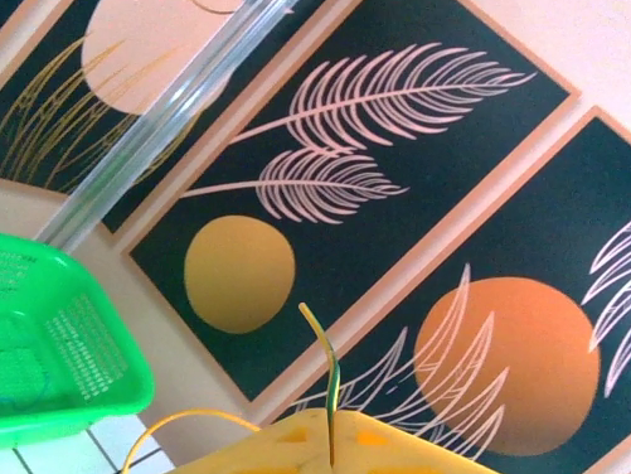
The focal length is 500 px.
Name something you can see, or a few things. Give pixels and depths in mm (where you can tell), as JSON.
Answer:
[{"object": "green basket", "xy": [5, 341], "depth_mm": 602}, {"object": "yellow-green cable", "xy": [334, 366]}]

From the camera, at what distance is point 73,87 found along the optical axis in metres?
0.641

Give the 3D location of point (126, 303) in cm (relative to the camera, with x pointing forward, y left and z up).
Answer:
(79.1, 30.1, -10.6)

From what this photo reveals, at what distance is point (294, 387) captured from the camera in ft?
2.329

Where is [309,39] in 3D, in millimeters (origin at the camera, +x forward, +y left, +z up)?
(748, 9, 292)

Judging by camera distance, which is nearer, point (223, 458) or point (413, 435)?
point (223, 458)

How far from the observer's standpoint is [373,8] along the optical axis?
0.726m

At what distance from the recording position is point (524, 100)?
660mm

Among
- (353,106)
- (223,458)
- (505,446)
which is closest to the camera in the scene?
(223,458)

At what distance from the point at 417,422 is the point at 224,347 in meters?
0.298

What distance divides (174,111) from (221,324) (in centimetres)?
33.3

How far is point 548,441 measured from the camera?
617 millimetres

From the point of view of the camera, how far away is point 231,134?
770mm

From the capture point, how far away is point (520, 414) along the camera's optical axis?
2.064 feet

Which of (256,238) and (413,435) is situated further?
(256,238)

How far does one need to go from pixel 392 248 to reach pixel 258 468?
0.631 meters

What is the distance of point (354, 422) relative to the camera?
8.4 cm

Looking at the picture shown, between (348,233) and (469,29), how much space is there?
324 mm
